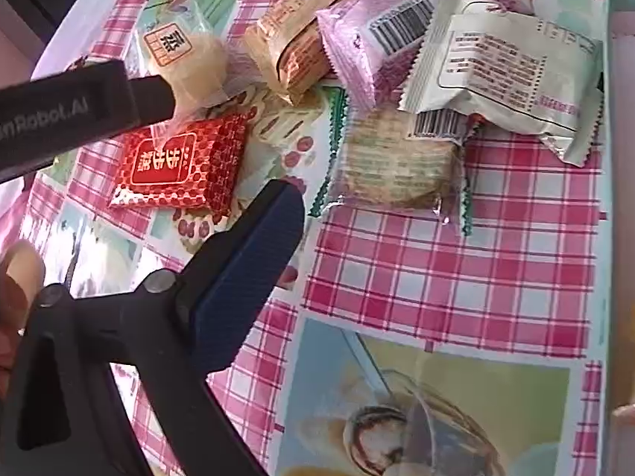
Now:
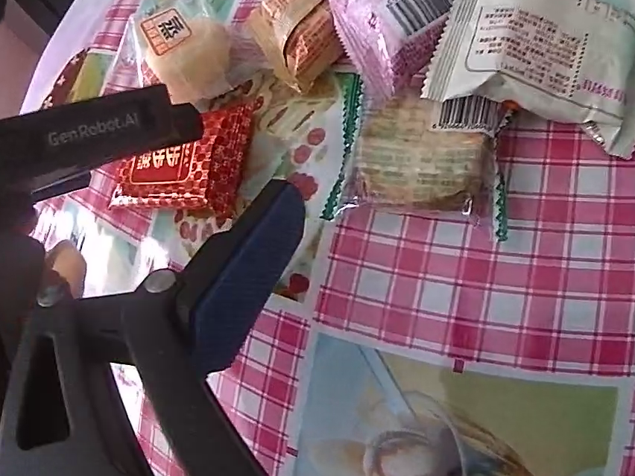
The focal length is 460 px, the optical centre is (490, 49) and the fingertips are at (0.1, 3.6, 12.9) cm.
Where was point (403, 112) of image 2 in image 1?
[383, 123]
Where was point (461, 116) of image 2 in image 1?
[433, 126]
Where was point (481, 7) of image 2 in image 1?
[452, 31]
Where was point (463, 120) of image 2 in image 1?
[434, 130]
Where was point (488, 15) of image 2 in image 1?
[458, 38]
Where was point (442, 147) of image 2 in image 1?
[416, 153]
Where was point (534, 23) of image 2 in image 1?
[497, 46]
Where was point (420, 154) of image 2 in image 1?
[397, 159]
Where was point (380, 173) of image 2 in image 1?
[362, 175]
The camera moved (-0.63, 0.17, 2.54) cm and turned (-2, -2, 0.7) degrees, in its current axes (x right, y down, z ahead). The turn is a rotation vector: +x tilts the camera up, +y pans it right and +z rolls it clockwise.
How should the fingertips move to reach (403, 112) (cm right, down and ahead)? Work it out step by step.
Same point in image 1: (383, 123)
Lens distortion: small
With the camera's turn undone = (383, 123) rotated by (2, 2, -0.7) degrees = (401, 107)
Shift in y = 107 − 112 = -5 px, too small to triangulate
Depth by eye ≈ 18.0 cm
Right of the camera = (x − centre x) × depth ÷ focal length = (403 − 490) × 18.0 ÷ 460 = -3.4 cm
Down from the camera = (y − centre y) × depth ÷ focal length = (112 − 49) × 18.0 ÷ 460 = 2.5 cm
Offset = (right, down, depth) − fingertips = (-3.4, 2.5, 18.0) − (0.1, 3.6, 12.9) = (-3.5, -1.1, 5.1) cm
Between the fingers? no
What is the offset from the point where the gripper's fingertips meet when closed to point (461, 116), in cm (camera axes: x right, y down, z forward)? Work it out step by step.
Same point in image 1: (433, 126)
Lens distortion: small
With the camera's turn undone = (433, 126) rotated by (2, 2, -0.7) degrees = (450, 110)
Shift in x = 450 − 461 = -11 px
Pixels from centre = 450 − 490 = -40 px
Depth = (focal length × move right − pixels from centre × move ahead) ÷ shift = (460 × (-0.63) − (-40) × 2.54) ÷ (-11) = (-289.8 − (-101.6)) ÷ (-11) = -188.2 ÷ (-11) = 17.1 cm
Right of the camera = (x − centre x) × depth ÷ focal length = (461 − 490) × 17.1 ÷ 460 = -1.1 cm
Down from the camera = (y − centre y) × depth ÷ focal length = (116 − 49) × 17.1 ÷ 460 = 2.5 cm
Offset = (right, down, depth) − fingertips = (-1.1, 2.5, 17.1) − (0.1, 3.6, 12.9) = (-1.2, -1.1, 4.2) cm
Between the fingers? no
